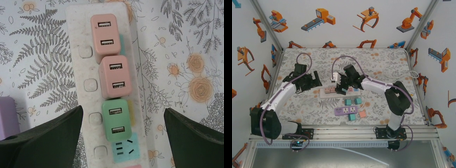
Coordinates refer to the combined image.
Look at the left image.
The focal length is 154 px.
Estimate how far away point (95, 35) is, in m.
0.15
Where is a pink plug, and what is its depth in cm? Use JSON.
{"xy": [104, 35], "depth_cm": 14.7}
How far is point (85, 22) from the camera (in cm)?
18.9
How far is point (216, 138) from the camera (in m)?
0.07
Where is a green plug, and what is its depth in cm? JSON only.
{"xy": [117, 119], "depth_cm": 14.7}
